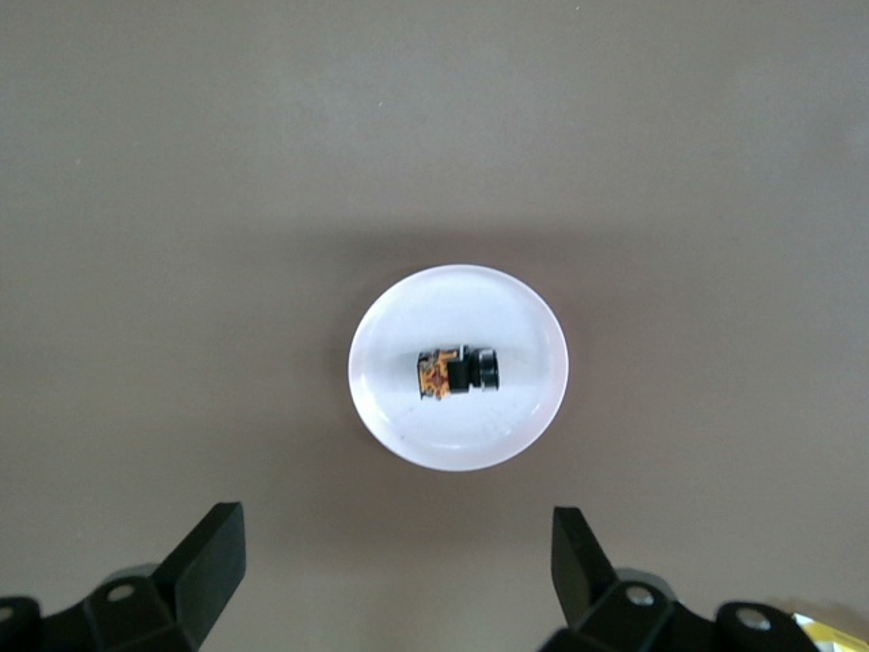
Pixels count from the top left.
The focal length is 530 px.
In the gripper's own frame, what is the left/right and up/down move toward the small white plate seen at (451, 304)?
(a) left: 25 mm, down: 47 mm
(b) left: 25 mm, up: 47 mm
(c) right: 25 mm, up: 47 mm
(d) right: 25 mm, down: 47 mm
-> (c)
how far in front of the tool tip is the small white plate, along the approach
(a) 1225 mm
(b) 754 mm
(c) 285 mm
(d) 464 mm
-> (c)
